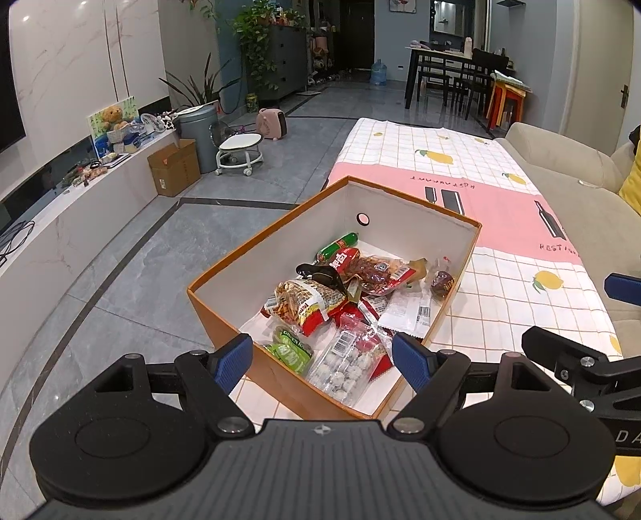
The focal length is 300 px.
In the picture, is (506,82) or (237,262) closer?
(237,262)

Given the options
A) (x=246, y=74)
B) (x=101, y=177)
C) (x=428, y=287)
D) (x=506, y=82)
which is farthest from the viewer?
(x=246, y=74)

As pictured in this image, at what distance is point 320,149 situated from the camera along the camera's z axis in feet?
6.149

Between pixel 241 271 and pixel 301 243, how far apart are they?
106mm

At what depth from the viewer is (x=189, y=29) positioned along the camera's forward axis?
1.566 metres

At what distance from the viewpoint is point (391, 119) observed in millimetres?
2553

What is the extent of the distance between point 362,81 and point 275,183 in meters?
3.880

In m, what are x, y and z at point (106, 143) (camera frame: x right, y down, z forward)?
(-1.193, -0.689, 1.230)

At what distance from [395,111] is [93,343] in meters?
3.234

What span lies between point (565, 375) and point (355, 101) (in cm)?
359.4

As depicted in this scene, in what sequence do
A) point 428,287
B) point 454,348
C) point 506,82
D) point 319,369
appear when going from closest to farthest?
point 319,369, point 454,348, point 428,287, point 506,82

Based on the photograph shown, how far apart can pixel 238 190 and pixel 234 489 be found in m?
1.576

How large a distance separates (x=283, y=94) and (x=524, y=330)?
334.4cm

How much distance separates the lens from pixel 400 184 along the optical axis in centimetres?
66.1

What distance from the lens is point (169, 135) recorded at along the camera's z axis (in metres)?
1.486

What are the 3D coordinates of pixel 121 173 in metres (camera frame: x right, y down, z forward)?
(-1.007, -0.478, 1.199)

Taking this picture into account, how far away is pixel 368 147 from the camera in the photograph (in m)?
0.835

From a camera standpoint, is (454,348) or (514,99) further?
(514,99)

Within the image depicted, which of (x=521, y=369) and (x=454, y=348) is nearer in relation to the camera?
(x=521, y=369)

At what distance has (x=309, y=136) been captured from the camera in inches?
81.80

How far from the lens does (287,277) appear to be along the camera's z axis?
0.416m

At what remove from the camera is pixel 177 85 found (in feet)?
5.562

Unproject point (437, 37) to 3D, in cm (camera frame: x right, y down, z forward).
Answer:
(195.1, -390.1, 365.7)
